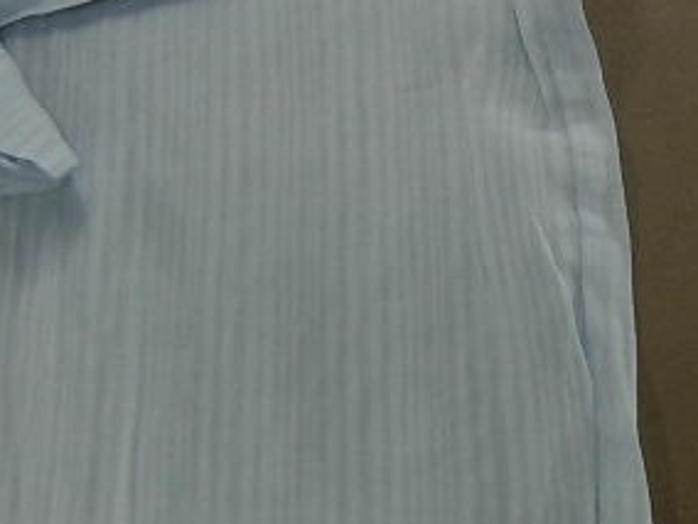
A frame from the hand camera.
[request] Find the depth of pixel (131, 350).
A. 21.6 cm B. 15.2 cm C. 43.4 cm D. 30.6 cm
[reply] D
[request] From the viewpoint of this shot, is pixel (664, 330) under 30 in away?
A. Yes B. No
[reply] A
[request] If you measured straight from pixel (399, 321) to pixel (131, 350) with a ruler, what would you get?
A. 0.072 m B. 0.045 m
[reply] A
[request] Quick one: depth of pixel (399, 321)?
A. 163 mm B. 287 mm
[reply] B
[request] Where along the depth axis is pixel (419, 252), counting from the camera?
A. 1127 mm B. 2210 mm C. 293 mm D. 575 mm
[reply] C
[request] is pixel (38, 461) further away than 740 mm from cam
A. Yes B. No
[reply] B
